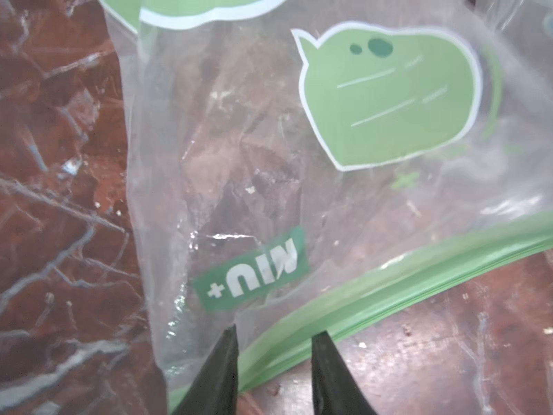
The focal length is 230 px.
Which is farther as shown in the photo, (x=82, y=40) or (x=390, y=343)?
(x=82, y=40)

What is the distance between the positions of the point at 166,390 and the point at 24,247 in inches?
4.86

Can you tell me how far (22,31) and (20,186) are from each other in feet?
0.389

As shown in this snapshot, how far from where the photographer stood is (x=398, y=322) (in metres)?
0.143

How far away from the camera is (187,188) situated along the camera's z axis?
0.499ft

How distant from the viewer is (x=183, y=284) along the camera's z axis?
0.466ft

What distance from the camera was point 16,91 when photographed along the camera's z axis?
0.549ft

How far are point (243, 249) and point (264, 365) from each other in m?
0.063

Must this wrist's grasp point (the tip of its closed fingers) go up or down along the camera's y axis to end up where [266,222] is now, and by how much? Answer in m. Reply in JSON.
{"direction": "up", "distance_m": 0.041}

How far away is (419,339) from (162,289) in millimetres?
159

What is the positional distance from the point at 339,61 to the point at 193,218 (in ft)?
0.452

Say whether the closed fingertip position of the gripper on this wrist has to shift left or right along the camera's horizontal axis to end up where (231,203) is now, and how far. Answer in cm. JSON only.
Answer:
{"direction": "left", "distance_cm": 2.8}

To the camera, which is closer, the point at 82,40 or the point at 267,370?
the point at 267,370

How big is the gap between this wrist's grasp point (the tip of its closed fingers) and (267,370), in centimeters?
5.5

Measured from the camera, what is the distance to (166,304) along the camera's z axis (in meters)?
0.142

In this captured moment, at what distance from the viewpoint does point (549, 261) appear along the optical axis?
15.3 cm

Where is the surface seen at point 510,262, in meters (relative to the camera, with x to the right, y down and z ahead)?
(0.152, 0.033, 0.152)

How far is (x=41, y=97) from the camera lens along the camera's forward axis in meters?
0.167

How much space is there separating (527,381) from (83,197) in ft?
0.973

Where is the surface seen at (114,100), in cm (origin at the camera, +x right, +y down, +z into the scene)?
(-11.7, -7.3, 16.8)

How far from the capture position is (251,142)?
0.153 meters

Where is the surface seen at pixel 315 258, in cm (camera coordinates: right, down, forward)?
(2.4, 2.9, 14.5)

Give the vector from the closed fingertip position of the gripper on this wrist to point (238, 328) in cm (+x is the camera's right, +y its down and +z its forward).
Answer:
(-2.2, 1.7, 4.2)

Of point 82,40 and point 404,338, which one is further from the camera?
point 82,40

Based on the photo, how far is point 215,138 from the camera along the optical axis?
155 millimetres
